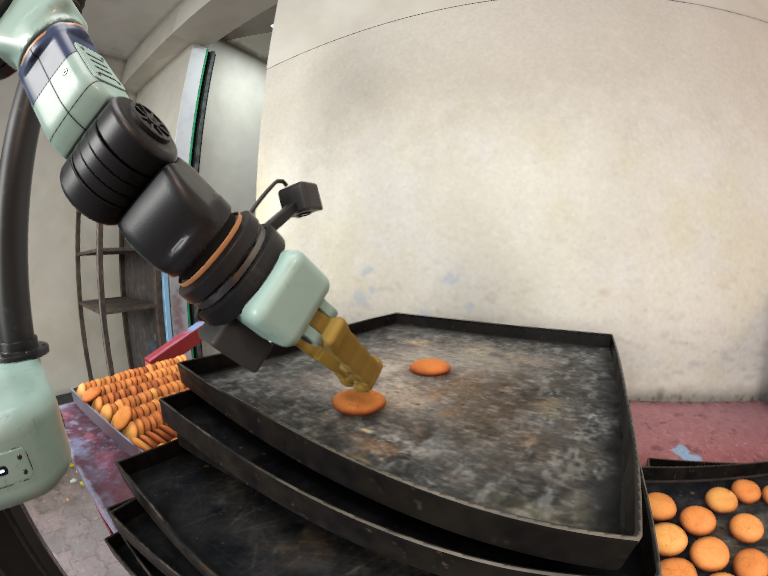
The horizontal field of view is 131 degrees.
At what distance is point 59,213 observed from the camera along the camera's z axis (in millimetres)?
1505

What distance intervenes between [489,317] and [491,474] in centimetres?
53.5

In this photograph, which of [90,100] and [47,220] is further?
[47,220]

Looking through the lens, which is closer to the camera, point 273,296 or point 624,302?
point 273,296

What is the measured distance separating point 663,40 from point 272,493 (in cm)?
101.0

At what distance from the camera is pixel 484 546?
14.2cm

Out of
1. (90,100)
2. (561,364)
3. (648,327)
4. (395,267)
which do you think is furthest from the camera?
(395,267)

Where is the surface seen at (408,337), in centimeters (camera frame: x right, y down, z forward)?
(4.0, 8.0, 54.1)

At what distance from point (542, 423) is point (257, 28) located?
2511mm

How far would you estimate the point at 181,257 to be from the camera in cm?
14.7

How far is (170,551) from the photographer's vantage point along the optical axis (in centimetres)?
17.5

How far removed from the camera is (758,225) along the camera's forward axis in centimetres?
37.8

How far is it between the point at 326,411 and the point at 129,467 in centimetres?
21.4

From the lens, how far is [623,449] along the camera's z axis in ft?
0.573

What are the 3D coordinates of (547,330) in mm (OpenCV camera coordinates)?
(259, 67, 488)

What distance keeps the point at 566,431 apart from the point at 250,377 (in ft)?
1.028

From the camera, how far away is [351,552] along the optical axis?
7.39 inches

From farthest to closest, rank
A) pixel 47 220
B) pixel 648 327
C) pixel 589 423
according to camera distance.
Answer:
1. pixel 47 220
2. pixel 648 327
3. pixel 589 423

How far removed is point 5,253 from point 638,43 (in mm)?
1138

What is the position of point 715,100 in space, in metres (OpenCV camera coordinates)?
(0.715, -0.404, 0.387)

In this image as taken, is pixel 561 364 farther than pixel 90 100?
Yes

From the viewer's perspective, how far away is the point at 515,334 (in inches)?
20.47

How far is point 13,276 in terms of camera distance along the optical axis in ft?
0.700
